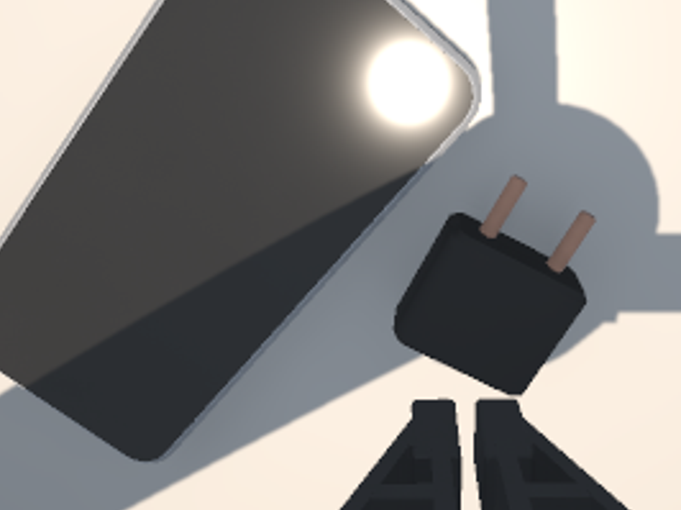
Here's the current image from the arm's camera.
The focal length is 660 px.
- Is the phone within 40 mm of the gripper's line of approach?
- no
- Is the charger within 36 mm of the gripper's line of approach?
- yes
- Is point x=303, y=442 within 50 mm of the gripper's line of approach?
- no
